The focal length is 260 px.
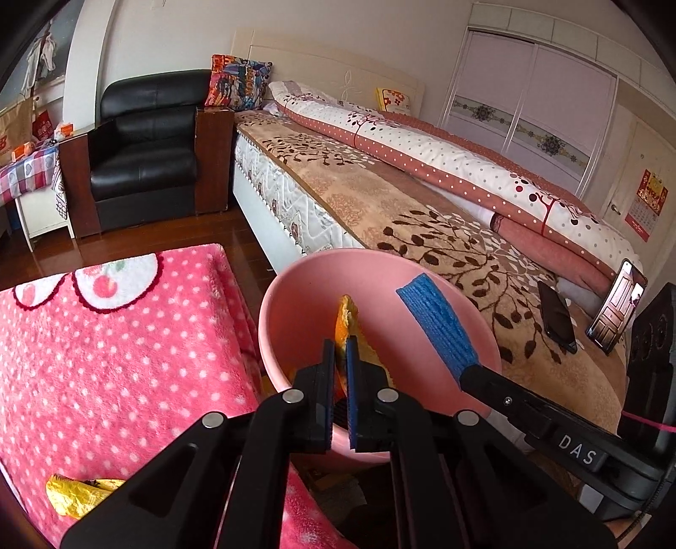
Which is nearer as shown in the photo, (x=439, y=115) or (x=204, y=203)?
(x=204, y=203)

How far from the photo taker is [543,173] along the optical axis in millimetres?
1699

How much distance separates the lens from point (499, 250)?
420 millimetres

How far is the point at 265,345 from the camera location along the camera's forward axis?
168 millimetres

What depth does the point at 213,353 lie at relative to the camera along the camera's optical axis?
0.182 metres

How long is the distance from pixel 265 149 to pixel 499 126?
2.457 metres

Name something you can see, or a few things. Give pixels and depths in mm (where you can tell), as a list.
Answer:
- pink bucket (295, 304): 249 mm
- gold wrapper (76, 491)
- bed (380, 198): 491 mm
- pink dotted blanket (104, 359)

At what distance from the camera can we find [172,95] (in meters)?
1.009

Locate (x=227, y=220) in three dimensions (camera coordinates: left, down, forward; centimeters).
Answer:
(55.9, -29.2, 120.4)

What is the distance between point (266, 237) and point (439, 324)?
81.1 centimetres

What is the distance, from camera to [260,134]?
2.789ft

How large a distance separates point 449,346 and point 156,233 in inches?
51.49

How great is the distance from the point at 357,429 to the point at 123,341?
0.218 meters

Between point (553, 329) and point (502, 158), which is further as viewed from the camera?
point (502, 158)

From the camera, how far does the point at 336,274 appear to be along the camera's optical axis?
291mm

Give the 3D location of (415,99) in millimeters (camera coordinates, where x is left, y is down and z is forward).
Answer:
(-743, -1728, 2009)

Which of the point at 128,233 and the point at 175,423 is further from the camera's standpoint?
the point at 128,233

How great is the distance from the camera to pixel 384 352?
35.2 centimetres
